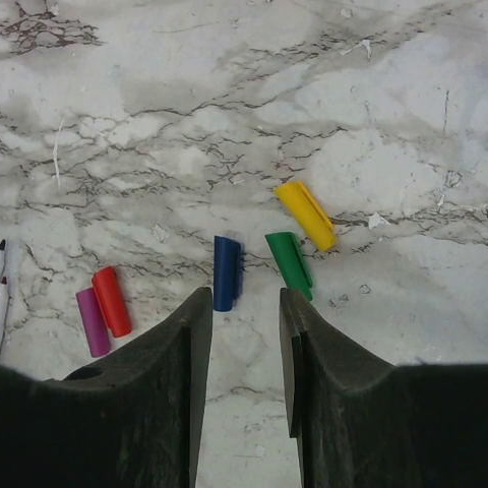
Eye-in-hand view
> The arm sets a ruler down so it separates the blue cap at (227,269) from the red cap at (105,280). Which side of the ruler is the blue cap at (227,269) on in the image, right or left?
(a) right (b) left
a
> Sweeping the red cap at (105,280) away from the blue cap at (227,269) means moving it which way in the image, right or left?
(a) left (b) right
a
> Were the wrist camera rolled upside down about its lens axis, would the green cap at (284,243) show up to the left or right of the purple cap at (86,300)?
(a) left (b) right
a
> A guess about which side of the purple cap at (86,300) the green cap at (284,243) is on turned out correct. Which side was guessed, left or right?
(a) right (b) left
a
